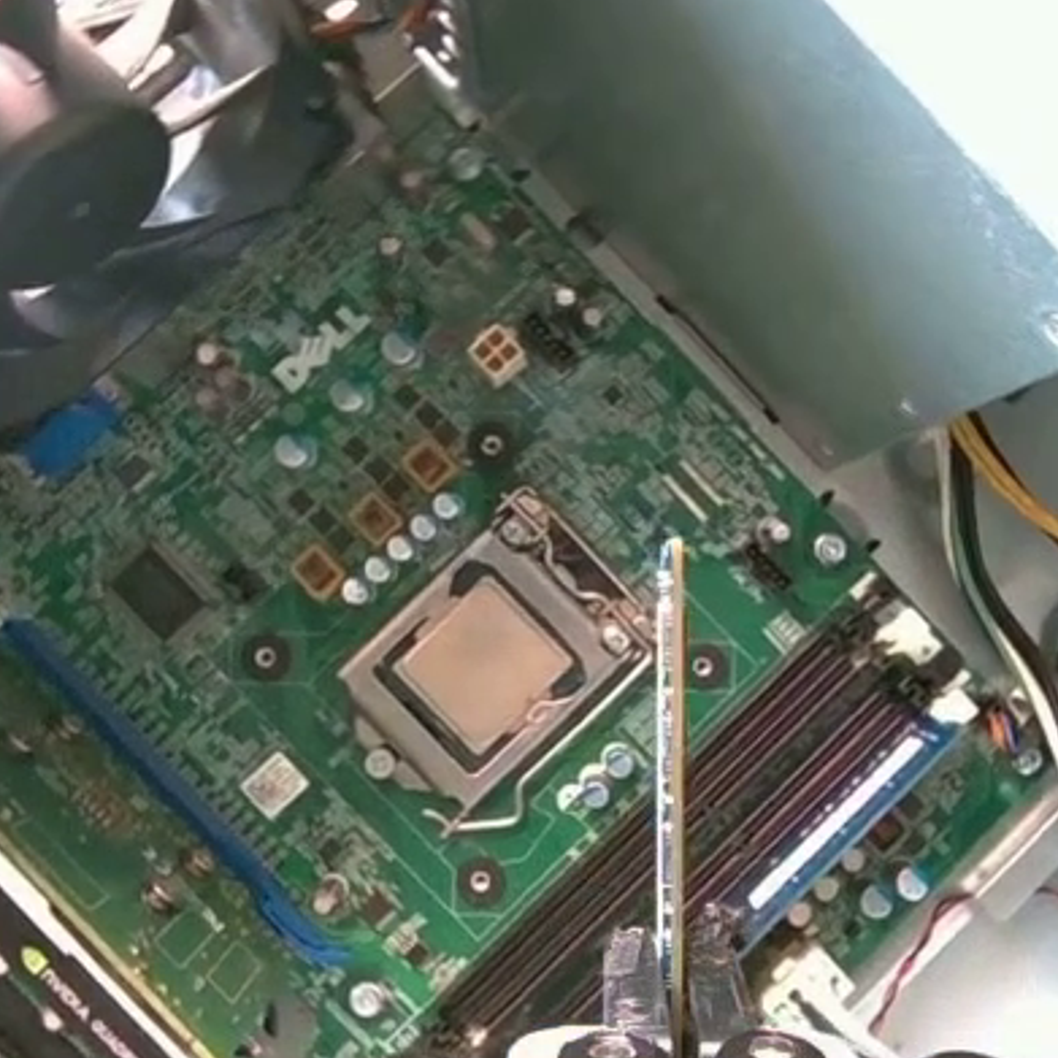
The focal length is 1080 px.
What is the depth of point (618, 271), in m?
0.27
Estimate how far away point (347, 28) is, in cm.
22.5
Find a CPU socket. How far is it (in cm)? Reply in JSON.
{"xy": [515, 648], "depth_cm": 25.8}
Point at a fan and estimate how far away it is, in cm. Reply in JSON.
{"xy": [33, 109], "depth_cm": 14.8}
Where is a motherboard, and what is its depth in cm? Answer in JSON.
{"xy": [239, 691], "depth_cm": 26.0}
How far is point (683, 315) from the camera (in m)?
0.28
